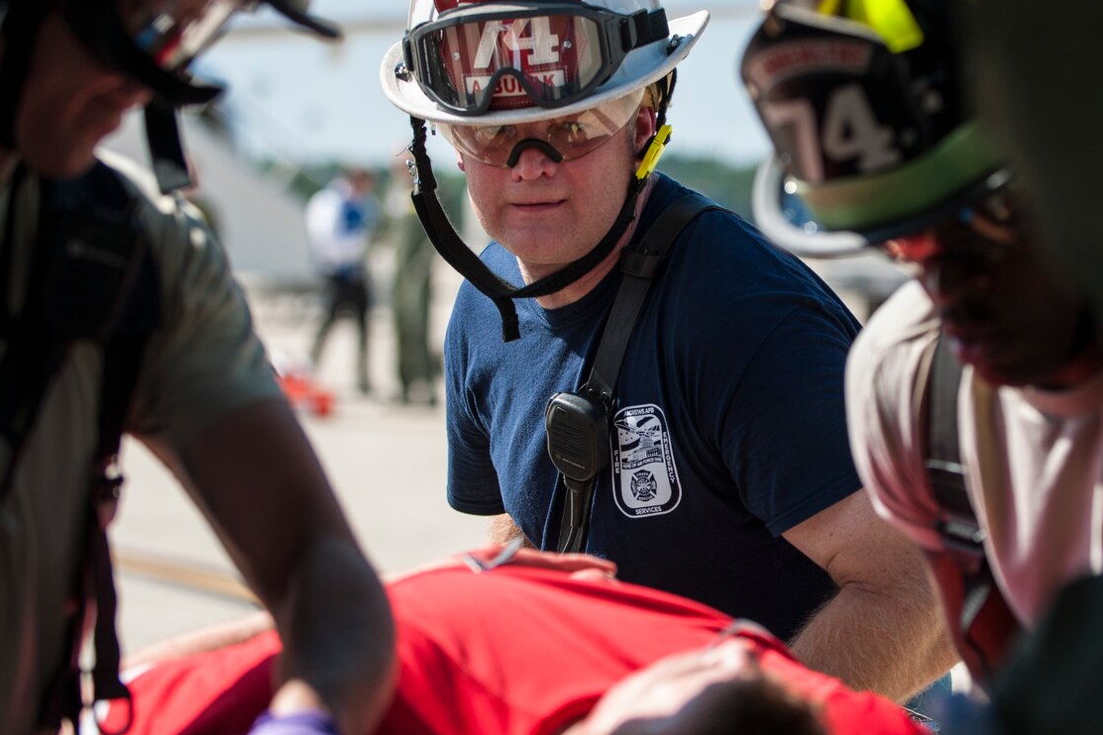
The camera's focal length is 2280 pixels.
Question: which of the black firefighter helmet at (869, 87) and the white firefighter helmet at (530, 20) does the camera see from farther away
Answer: white firefighter helmet

